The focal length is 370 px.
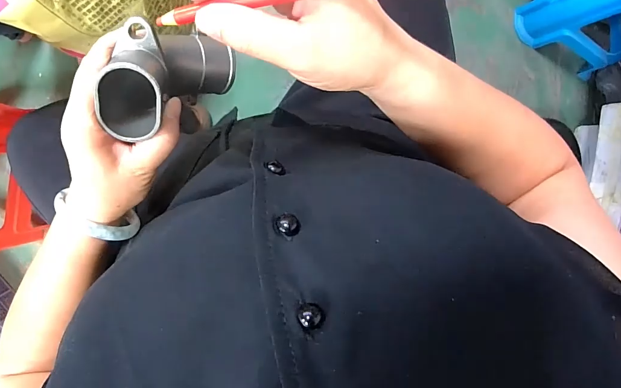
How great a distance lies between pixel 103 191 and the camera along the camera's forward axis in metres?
0.207

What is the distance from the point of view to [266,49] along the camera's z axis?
15.4 cm

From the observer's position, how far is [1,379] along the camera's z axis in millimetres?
203

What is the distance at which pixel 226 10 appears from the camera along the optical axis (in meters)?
0.150

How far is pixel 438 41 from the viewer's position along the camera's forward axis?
1.373 ft

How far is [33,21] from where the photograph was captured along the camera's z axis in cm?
35.3

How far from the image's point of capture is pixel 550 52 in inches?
37.03

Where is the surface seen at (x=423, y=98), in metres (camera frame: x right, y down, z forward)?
(0.065, -0.050, 0.196)

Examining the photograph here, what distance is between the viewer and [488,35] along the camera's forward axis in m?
0.923

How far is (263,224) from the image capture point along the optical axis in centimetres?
16.3
